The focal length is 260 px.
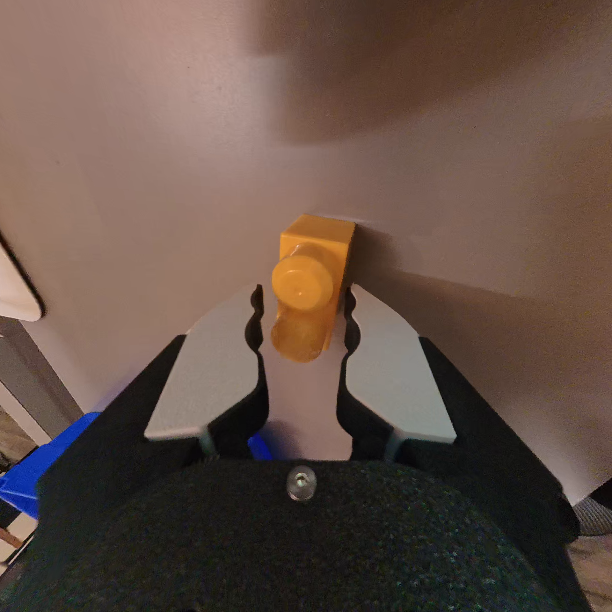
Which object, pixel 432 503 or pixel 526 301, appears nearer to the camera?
pixel 432 503

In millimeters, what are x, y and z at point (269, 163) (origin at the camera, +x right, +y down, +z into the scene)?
(-20, -76, 138)

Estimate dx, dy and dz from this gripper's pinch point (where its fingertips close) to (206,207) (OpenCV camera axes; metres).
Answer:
(-0.061, -0.052, 0.016)

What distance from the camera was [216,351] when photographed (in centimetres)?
8.4

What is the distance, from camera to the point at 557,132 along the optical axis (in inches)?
4.14

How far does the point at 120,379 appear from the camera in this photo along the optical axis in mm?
294

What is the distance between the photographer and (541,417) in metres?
0.18

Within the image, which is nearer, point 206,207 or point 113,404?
point 113,404

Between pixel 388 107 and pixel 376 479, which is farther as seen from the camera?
pixel 388 107

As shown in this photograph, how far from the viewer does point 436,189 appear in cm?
12.6

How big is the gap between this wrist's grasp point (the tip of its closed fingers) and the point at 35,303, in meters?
0.28

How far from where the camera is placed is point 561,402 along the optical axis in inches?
6.67

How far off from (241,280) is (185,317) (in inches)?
2.74

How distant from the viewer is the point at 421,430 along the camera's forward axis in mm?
63

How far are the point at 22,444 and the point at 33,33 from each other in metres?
4.59

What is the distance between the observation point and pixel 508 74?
3.94 inches

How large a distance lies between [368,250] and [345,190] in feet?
0.12

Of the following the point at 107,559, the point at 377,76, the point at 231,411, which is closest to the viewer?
the point at 107,559

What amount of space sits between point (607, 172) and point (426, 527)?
6.09 inches

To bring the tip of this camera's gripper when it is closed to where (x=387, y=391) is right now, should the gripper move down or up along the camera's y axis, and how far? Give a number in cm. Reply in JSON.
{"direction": "down", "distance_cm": 3.3}

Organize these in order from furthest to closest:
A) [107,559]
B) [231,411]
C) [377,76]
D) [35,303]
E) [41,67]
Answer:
[35,303] > [41,67] > [377,76] > [231,411] > [107,559]

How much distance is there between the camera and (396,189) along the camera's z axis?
130 mm

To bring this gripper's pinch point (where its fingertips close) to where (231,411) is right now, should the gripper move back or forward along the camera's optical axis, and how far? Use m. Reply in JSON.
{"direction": "back", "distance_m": 0.078}

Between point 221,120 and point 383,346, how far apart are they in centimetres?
13.8

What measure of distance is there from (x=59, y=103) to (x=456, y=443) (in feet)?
0.81

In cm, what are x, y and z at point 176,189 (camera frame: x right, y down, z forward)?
(-8.0, -7.2, 15.8)

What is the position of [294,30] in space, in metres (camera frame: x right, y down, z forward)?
(-0.005, -0.116, 0.108)
